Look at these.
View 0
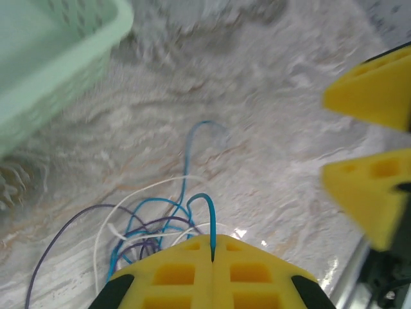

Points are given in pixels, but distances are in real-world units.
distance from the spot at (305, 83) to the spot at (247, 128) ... 11.9 centimetres
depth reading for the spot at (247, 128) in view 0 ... 27.7 centimetres
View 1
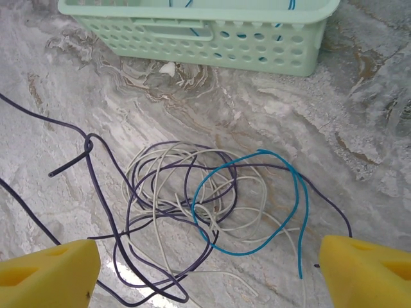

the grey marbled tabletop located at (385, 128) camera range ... 19.9 centimetres
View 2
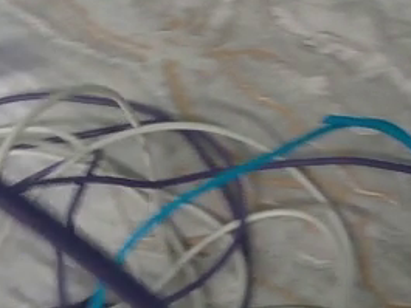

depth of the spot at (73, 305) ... 17.2 centimetres
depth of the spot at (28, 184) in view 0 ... 18.5 centimetres
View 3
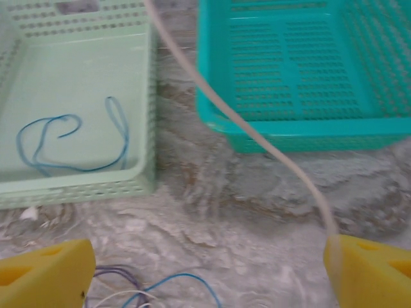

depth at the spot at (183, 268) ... 26.2 centimetres
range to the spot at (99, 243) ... 27.9 centimetres
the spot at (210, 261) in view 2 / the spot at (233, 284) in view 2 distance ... 0.9 centimetres
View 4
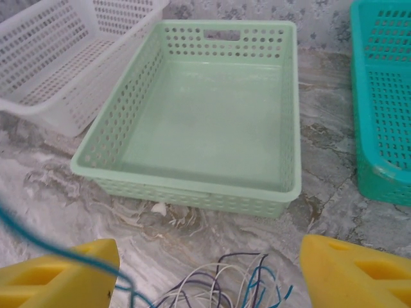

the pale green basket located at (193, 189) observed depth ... 25.3 centimetres
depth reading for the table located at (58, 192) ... 36.1 centimetres
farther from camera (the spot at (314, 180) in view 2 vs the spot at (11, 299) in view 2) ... the spot at (11, 299) in view 2
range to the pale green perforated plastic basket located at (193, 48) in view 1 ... 24.1 centimetres
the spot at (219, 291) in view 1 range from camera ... 19.7 centimetres
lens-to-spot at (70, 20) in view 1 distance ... 37.3 centimetres
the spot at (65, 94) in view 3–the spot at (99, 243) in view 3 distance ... 24.5 centimetres
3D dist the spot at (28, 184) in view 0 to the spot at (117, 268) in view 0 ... 9.2 centimetres
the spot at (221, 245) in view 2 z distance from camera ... 15.9 centimetres
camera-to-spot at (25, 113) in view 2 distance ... 18.3 centimetres
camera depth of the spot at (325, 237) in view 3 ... 26.8 centimetres
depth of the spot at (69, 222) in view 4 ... 33.2 centimetres
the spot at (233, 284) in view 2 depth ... 15.7 centimetres
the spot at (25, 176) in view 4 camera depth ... 38.3 centimetres
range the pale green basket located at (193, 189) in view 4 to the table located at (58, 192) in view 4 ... 23.0 centimetres
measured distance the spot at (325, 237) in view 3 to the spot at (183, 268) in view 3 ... 15.6 centimetres
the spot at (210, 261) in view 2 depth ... 15.9 centimetres
